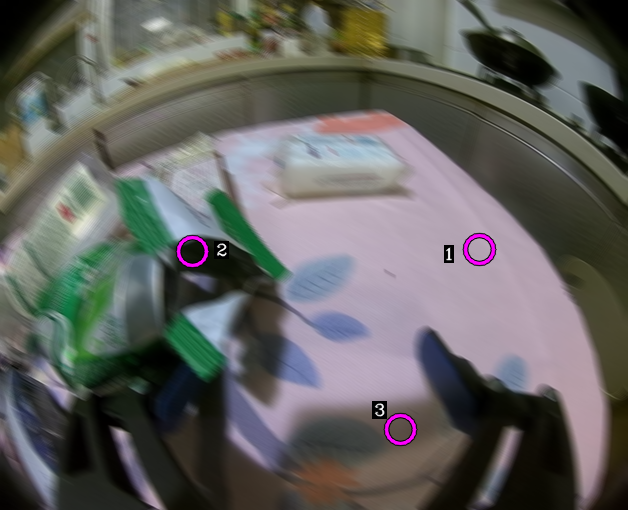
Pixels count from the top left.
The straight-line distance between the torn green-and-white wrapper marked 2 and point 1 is 7.0 in.
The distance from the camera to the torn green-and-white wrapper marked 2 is 3.2 in.
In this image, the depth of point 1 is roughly 5.9 in.
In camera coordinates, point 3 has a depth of 3.4 in.
